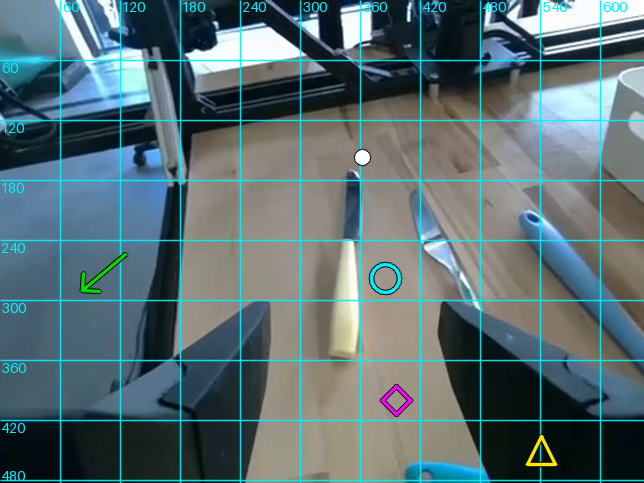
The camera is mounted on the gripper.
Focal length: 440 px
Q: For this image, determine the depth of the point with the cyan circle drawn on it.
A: 34.3 centimetres
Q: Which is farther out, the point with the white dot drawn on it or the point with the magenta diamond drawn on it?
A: the point with the white dot drawn on it
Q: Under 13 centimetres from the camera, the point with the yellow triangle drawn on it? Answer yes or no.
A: yes
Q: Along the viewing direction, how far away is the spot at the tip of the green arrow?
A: 154.4 centimetres
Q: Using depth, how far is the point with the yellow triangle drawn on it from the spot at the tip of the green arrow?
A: 172.9 centimetres
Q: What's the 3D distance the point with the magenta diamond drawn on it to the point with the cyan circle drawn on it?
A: 10.1 centimetres
